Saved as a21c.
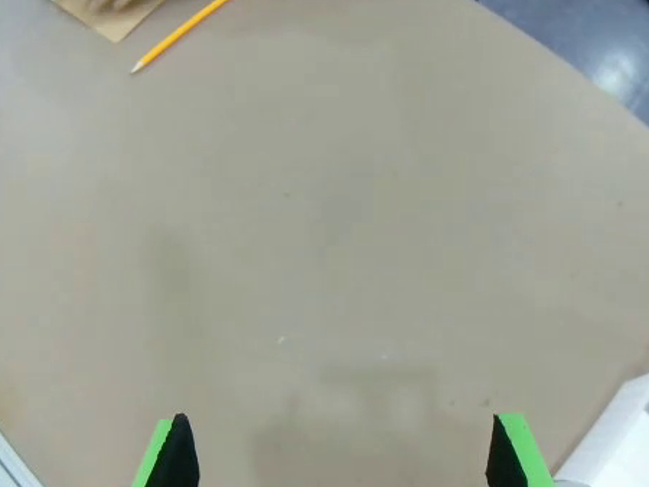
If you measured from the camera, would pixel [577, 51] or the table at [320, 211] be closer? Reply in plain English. That's the table at [320, 211].
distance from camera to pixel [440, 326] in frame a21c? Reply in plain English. Close to 38.1 cm.
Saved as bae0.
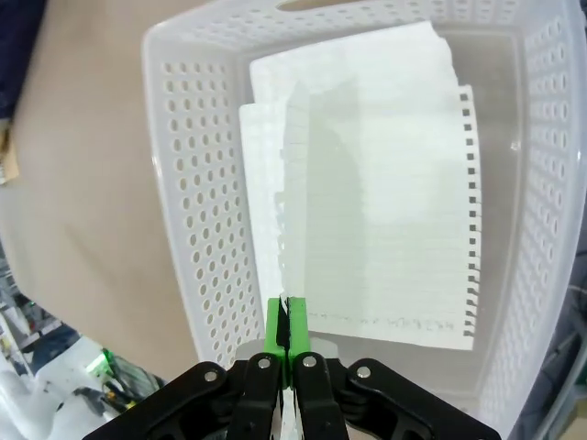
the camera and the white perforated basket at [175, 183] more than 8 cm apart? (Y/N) Y
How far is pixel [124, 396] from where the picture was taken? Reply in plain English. Close to 78.8 cm.
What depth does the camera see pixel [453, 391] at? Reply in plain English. Pixel [453, 391] sits about 22.1 cm away.
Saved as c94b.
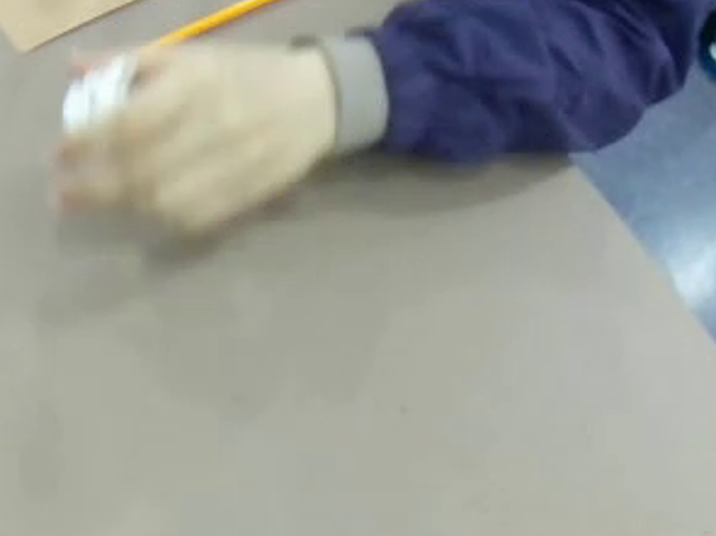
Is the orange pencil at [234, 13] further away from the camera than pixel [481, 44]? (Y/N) Y
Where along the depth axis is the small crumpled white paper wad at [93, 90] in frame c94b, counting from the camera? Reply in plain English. Roughly 39.0 cm from the viewpoint.
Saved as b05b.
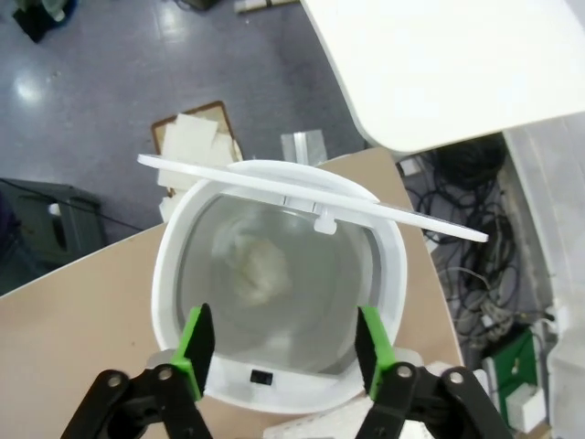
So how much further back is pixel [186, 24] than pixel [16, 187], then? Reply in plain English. by 59.4 cm
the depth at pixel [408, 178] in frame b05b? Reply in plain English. I'd say 121.0 cm.
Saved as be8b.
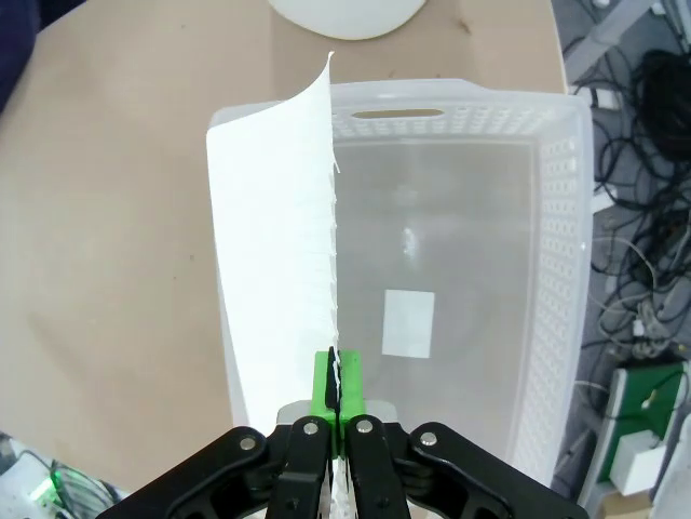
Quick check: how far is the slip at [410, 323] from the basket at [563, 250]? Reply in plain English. The distance is about 12.0 cm.
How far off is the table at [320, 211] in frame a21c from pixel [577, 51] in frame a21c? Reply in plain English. About 146.5 cm.
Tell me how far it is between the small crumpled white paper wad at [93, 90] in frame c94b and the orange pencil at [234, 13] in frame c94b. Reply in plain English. They're about 18.0 cm apart.
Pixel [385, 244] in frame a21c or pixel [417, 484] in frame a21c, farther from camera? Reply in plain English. Farther: pixel [385, 244] in frame a21c
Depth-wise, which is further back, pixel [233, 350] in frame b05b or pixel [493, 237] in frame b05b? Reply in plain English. It would be pixel [493, 237] in frame b05b.
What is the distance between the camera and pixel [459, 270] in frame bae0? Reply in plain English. Approximately 19.3 cm.
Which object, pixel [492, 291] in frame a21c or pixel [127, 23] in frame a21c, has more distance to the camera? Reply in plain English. Pixel [127, 23] in frame a21c.
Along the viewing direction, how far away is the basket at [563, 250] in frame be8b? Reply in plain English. That's 20.6 cm.
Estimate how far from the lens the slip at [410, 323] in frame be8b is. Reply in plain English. 27.9 cm or so.
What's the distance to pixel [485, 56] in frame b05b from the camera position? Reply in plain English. Around 34.5 cm.
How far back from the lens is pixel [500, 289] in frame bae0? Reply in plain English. The depth is 18.4 cm.
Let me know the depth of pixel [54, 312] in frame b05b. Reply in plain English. Maybe 27.5 cm.
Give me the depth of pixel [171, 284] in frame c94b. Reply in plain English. Close to 46.1 cm.
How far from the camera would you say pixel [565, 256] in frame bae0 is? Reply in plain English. Somewhere near 9.9 cm.
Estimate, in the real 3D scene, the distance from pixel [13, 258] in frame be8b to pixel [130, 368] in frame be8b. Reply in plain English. 23.6 cm or so.
